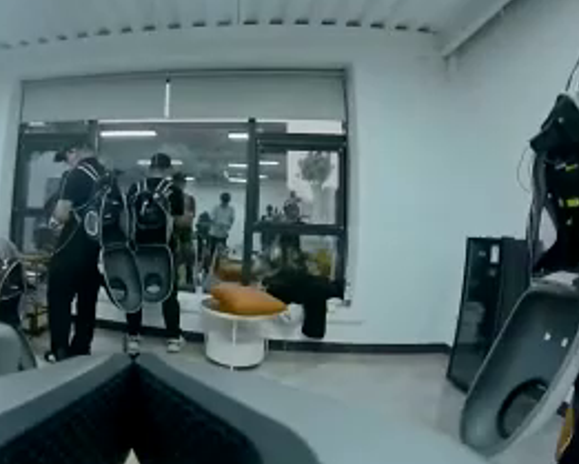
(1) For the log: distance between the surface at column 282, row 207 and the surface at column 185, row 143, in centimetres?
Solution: 109.5 cm.
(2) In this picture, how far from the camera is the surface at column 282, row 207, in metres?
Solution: 3.200 m.
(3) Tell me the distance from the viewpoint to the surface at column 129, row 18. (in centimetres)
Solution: 234.1 cm.
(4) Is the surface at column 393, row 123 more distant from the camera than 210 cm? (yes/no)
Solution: Yes.
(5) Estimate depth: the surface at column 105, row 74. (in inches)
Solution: 108.5 in.
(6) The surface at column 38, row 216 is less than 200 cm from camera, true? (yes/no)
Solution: No.
